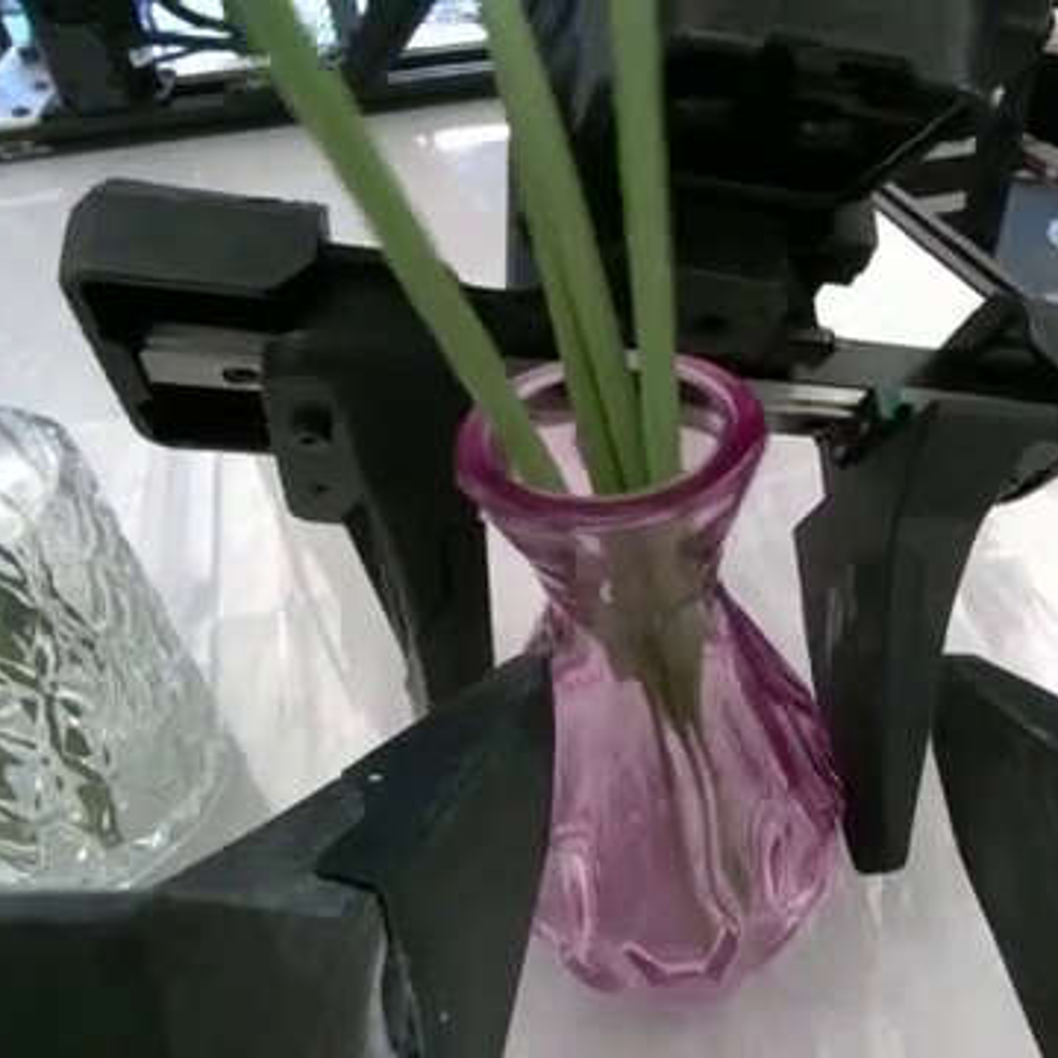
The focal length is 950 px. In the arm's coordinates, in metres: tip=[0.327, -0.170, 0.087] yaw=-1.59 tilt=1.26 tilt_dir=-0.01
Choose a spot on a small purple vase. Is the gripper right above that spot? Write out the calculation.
Small purple vase: at (695, 847)
Where the gripper would land: (730, 917)
Offset right in the image ≈ -0.005 m
Offset up in the image ≈ 0.005 m
Image right, in the arm's axes = (cos(yaw), sin(yaw)) = (cos(-1.59), sin(-1.59)) = (-0.019, -1.000)
Image up, in the arm's axes = (-sin(yaw), cos(yaw)) = (1.000, -0.019)
Move = offset right · image right + offset up · image up = -0.005 · (-0.019, -1.000) + 0.005 · (1.000, -0.019) = (0.005, 0.005) m
New position = tip + move = (0.327, -0.170) + (0.005, 0.005) = (0.332, -0.165) m
Distance to move = √(0.005² + 0.005²) = 0.007 m
Lined up (within 0.02 m)? 0.007 < 0.02, so yes
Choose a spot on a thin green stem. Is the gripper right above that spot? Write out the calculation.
Thin green stem: at (662, 395)
Where the gripper would land: (730, 917)
Offset right in the image ≈ -0.009 m
Offset up in the image ≈ 0.019 m
Image right, in the arm's axes = (cos(yaw), sin(yaw)) = (cos(-1.59), sin(-1.59)) = (-0.019, -1.000)
Image up, in the arm's axes = (-sin(yaw), cos(yaw)) = (1.000, -0.019)
Move = offset right · image right + offset up · image up = -0.009 · (-0.019, -1.000) + 0.019 · (1.000, -0.019) = (0.019, 0.009) m
New position = tip + move = (0.327, -0.170) + (0.019, 0.009) = (0.346, -0.161) m
Distance to move = √(0.019² + 0.009²) = 0.021 m
Lined up (within 0.02 m)? 0.021 ≥ 0.02, so no
